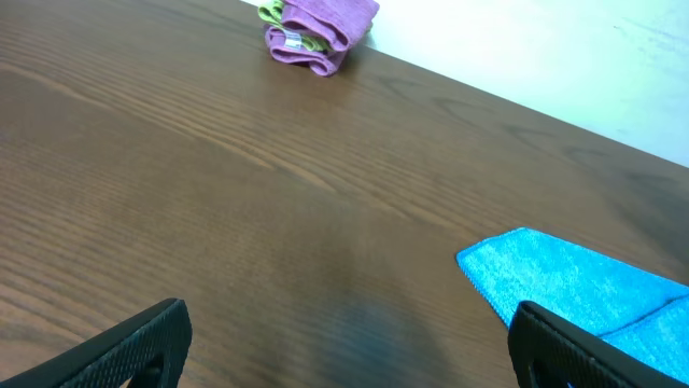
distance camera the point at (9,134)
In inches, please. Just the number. 10.8
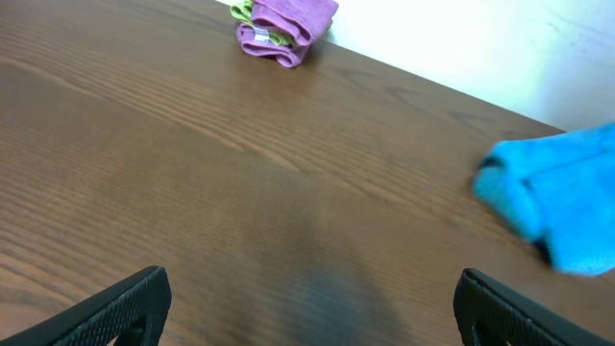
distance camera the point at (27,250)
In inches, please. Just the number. 8.1
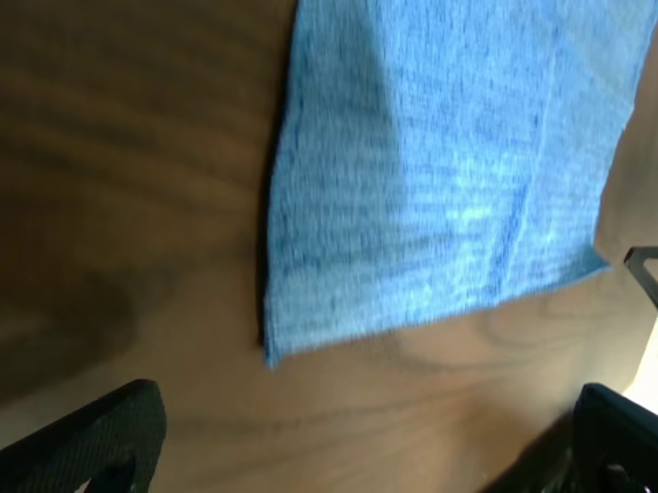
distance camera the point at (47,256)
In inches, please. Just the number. 3.7
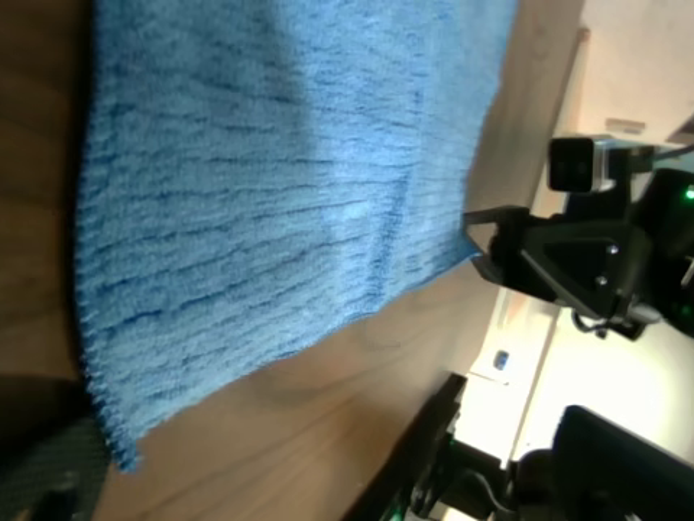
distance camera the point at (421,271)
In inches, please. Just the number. 11.4
